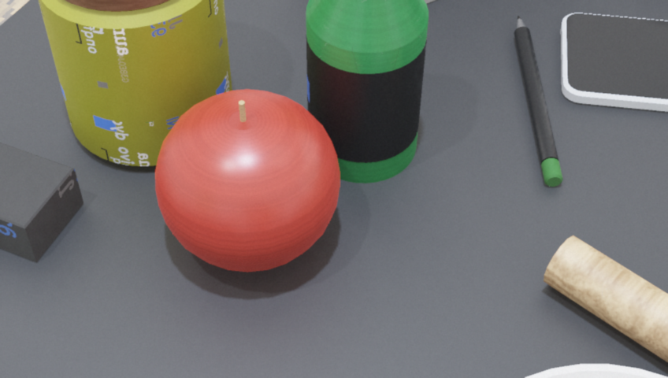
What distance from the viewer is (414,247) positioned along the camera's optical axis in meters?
0.487

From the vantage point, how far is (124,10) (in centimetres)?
44.4

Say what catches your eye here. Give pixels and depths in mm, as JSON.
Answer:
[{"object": "pen", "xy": [537, 106], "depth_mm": 538}]

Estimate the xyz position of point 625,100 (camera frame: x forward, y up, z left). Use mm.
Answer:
(545, 46, -153)

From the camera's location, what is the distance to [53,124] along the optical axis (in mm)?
540

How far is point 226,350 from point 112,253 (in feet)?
0.254

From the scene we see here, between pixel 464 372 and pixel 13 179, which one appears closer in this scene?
pixel 464 372

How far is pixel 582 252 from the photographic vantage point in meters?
0.454

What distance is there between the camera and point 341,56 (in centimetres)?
45.5

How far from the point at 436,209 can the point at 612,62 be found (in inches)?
5.55

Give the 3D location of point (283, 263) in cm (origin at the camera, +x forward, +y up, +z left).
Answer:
(45.8, -3.3, 2.2)

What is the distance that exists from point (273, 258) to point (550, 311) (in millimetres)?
126

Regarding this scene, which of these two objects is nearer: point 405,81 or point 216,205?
point 216,205

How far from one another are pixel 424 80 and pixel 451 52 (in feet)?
0.094

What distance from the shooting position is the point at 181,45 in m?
0.465

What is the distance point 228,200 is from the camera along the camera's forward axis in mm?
425

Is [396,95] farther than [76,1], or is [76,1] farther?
[396,95]

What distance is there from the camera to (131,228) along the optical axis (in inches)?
19.44
